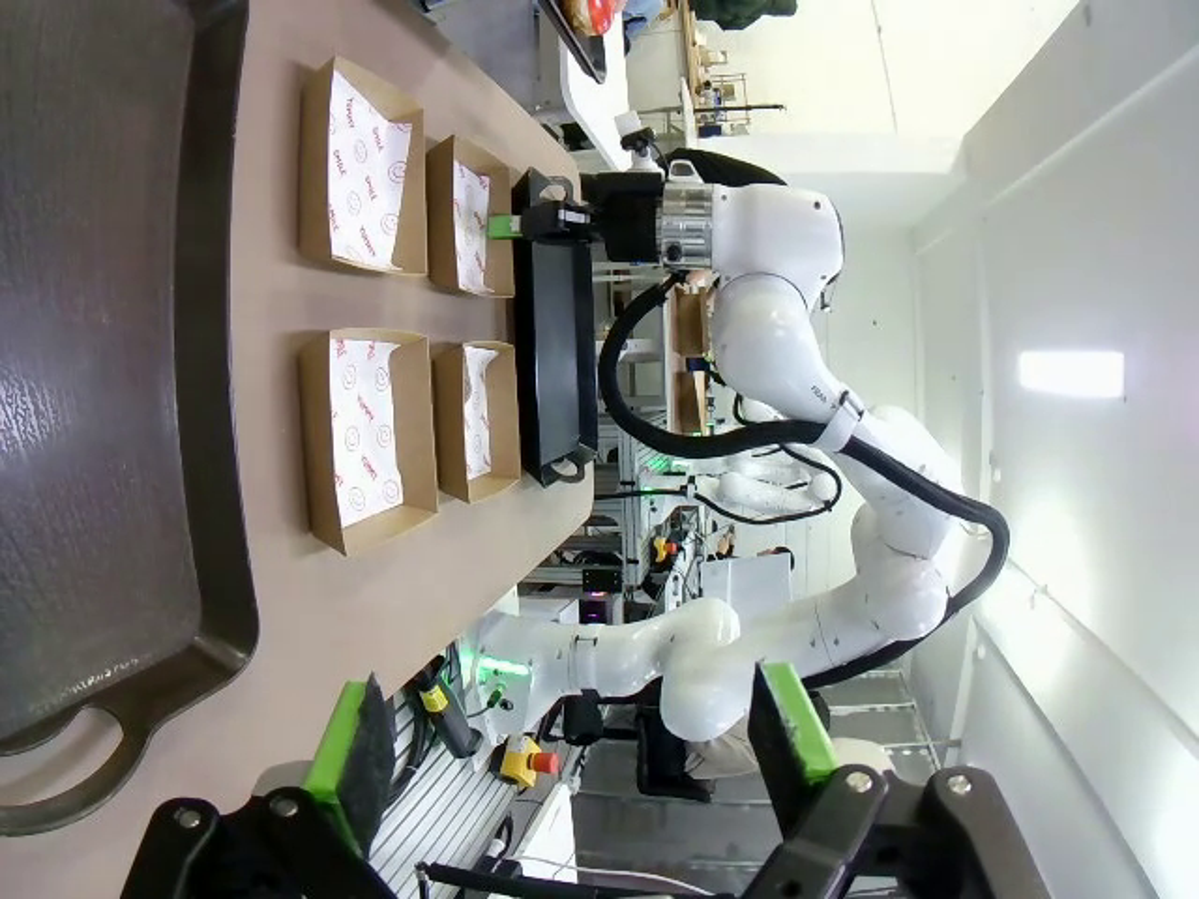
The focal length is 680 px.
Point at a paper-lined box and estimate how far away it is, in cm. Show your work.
Position in the image: (364, 375)
Edge pixels: (363, 327), (375, 544)
Apparent size = sqrt((375 - 363)^2 + (544 - 327)^2) = 217 px
True size: about 15.5 cm
Distance from the camera = focal length * true size / apparent size = 680 * 15.5 / 217 = 48.6 cm
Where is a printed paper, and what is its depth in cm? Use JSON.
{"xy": [368, 145], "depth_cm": 46.7}
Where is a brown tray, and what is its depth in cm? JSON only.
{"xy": [126, 589], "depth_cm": 26.9}
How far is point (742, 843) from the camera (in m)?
3.605
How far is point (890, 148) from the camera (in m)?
3.579
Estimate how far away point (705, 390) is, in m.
2.895
